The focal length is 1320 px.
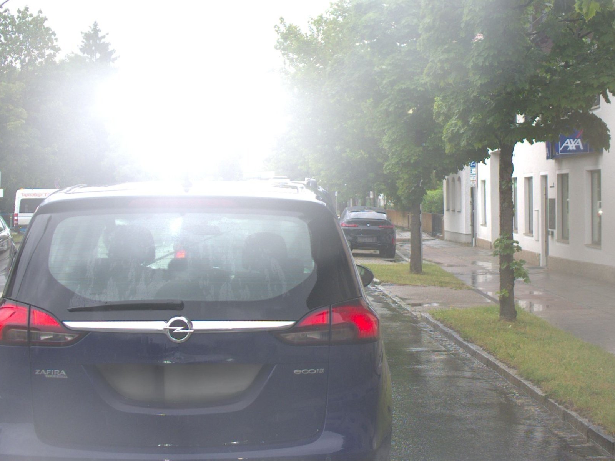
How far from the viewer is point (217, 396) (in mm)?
5168

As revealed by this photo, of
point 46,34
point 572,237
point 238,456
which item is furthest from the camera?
point 46,34

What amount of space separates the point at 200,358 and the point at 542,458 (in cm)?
372

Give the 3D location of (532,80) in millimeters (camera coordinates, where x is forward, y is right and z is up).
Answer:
(15002, 2554, 1691)

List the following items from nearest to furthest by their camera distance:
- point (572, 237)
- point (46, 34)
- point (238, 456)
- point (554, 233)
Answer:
1. point (238, 456)
2. point (572, 237)
3. point (554, 233)
4. point (46, 34)

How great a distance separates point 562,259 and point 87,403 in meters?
28.6

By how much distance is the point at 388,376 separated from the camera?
5.22 m

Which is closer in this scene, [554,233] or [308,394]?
[308,394]

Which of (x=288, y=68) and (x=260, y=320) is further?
(x=288, y=68)

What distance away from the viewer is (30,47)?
5654 cm

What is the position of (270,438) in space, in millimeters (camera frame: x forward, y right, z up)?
(5214, -147, -816)

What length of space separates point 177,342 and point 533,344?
9563mm

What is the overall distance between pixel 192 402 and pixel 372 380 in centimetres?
72

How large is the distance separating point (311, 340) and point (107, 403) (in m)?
0.85

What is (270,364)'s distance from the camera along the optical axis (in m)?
5.17

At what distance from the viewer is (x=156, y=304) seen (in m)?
5.22

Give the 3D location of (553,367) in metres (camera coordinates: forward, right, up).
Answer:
(12.04, 2.24, -1.24)

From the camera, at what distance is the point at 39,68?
191 feet

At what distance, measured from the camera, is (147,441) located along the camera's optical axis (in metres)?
5.12

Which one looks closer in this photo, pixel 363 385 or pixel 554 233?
pixel 363 385

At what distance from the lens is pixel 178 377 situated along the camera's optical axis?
5152mm

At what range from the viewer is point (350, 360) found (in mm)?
5227

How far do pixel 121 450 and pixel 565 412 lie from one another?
17.6ft
